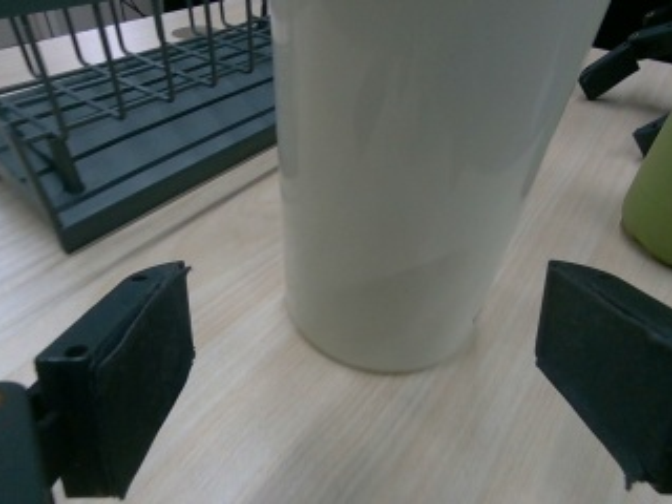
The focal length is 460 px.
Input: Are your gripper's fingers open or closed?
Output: The gripper's fingers are open, with a wide gap between them.
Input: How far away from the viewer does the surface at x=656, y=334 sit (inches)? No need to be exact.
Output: 3 inches or so.
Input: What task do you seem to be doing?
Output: I seem to be positioning my gripper around a white cup-like object, perhaps to grasp or release it.
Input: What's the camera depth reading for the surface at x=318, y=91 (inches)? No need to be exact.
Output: The depth is 4 inches.
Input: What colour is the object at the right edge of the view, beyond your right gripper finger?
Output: Olive green
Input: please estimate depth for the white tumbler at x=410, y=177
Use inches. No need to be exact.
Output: Somewhere near 4 inches.
